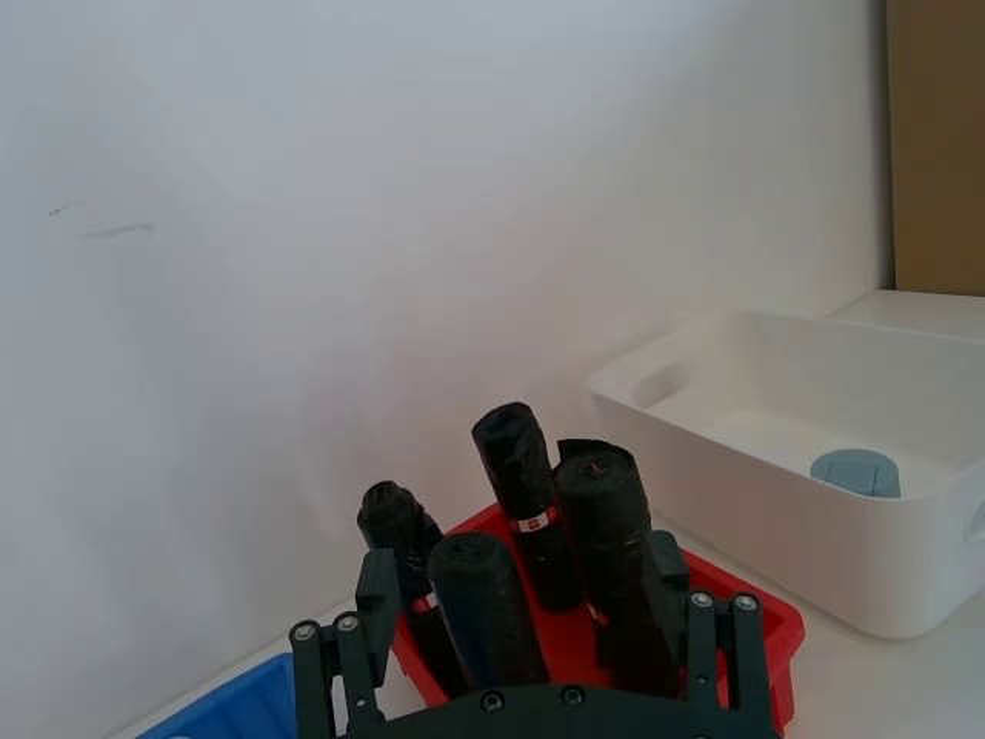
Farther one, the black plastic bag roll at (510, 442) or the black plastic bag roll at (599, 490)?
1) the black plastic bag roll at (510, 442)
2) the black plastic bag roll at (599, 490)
1
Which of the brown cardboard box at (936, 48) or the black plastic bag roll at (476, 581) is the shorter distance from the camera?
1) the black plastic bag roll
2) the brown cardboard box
1
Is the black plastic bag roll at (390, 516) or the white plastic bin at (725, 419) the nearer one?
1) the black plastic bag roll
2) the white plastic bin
1
